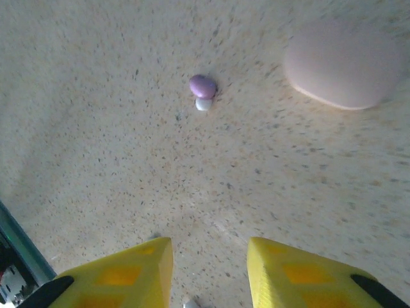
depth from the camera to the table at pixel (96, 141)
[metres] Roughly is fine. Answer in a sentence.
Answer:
Looking through the camera, the table at pixel (96, 141) is about 0.27 metres away.
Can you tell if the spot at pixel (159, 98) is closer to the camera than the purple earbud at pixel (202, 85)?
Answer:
no
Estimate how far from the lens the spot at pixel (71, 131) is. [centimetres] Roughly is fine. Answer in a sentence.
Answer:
Relative to the camera, the spot at pixel (71, 131) sits at a depth of 30 centimetres.
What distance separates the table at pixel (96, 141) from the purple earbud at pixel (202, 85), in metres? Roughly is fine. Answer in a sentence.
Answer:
The estimated distance from the purple earbud at pixel (202, 85) to the table at pixel (96, 141) is 0.15 metres.
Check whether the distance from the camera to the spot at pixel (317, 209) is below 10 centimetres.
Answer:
no
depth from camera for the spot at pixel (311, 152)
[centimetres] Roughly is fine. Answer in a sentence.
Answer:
From where the picture was taken, the spot at pixel (311, 152) is about 16 centimetres away.
